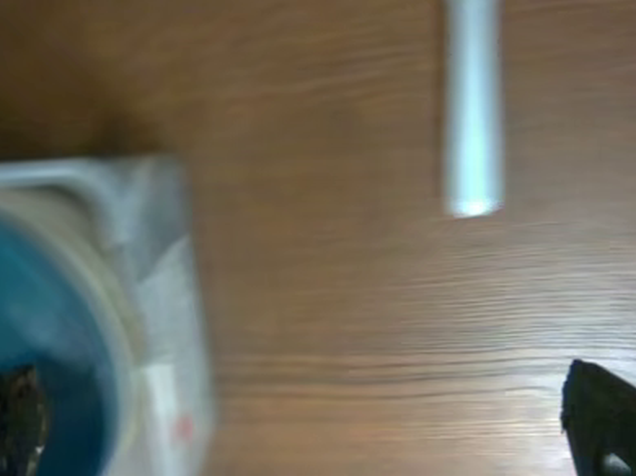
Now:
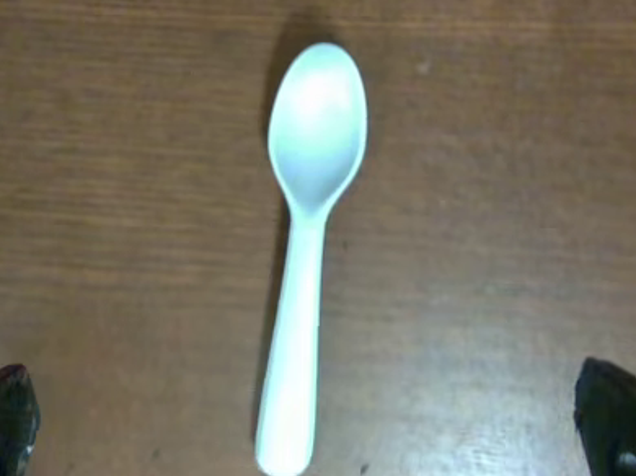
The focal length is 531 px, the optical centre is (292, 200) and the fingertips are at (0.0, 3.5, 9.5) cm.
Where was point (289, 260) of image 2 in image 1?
[457, 34]
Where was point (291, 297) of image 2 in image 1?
[462, 69]
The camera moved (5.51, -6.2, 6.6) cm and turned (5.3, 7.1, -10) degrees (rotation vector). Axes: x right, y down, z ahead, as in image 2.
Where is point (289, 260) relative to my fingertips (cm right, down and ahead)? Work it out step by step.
In image 1: (457, 34)
Lens distortion: small
Corrected for the turn = (457, 34) rotated by (-5.3, -7.1, 10) degrees = (405, 114)
Disparity in y = 114 - 260 = -146 px
Pixels from centre = 114 - 200 = -86 px
Depth = (focal length * move down - pixels from centre * move ahead) / disparity = (531 * (-6.2) - (-86) * 6.6) / (-146) = (-3292.2 - (-567.6)) / (-146) = -2724.6 / (-146) = 18.7 cm
Right of the camera = (x - centre x) * depth / focal length = (289 - 292) * 18.7 / 531 = -0.1 cm
Down from the camera = (y - centre y) * depth / focal length = (260 - 200) * 18.7 / 531 = 2.1 cm
From the fingertips = (right, down, depth) - fingertips = (-0.1, 2.1, 18.7) - (0.0, 3.5, 9.5) = (-0.1, -1.4, 9.2) cm
If I closed now, would that point be between the fingertips? no
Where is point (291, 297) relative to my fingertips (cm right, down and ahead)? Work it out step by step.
In image 1: (462, 69)
Lens distortion: small
Corrected for the turn = (462, 69) rotated by (-5.3, -7.1, 10) degrees = (405, 148)
Disparity in y = 148 - 297 = -149 px
Pixels from centre = 148 - 200 = -52 px
Depth = (focal length * move down - pixels from centre * move ahead) / disparity = (531 * (-6.2) - (-52) * 6.6) / (-149) = (-3292.2 - (-343.2)) / (-149) = -2949 / (-149) = 19.8 cm
Right of the camera = (x - centre x) * depth / focal length = (291 - 292) * 19.8 / 531 = 0.0 cm
Down from the camera = (y - centre y) * depth / focal length = (297 - 200) * 19.8 / 531 = 3.6 cm
From the fingertips = (right, down, depth) - fingertips = (0.0, 3.6, 19.8) - (0.0, 3.5, 9.5) = (0.0, 0.1, 10.3) cm
If I closed now, would that point be between the fingertips? no
